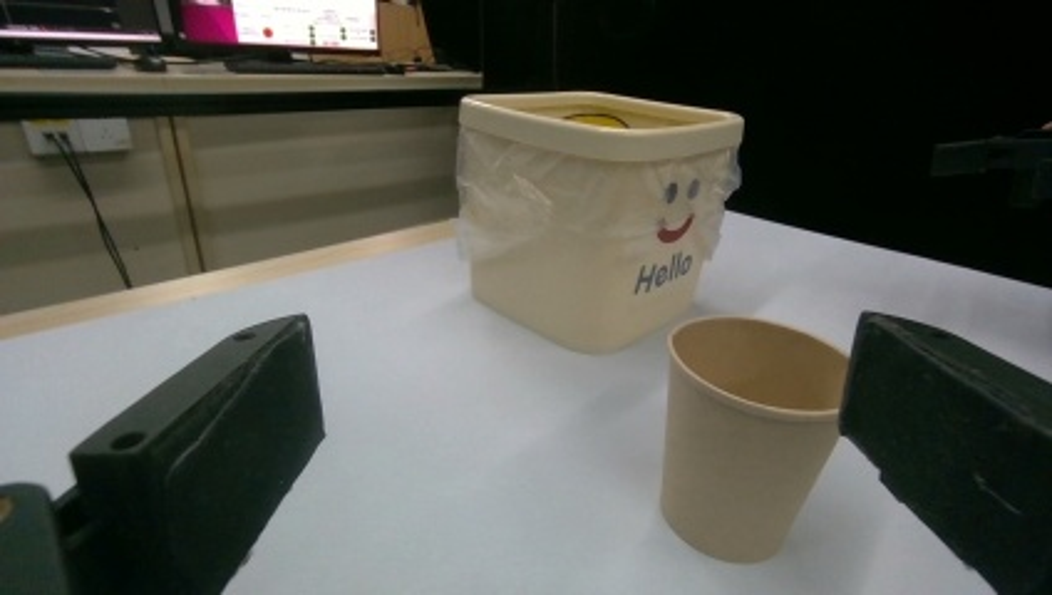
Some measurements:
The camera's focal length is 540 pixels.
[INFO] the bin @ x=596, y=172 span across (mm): 185
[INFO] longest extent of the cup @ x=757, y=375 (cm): 10
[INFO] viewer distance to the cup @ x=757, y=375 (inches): 10
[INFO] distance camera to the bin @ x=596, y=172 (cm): 30
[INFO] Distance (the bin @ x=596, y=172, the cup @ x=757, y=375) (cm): 14
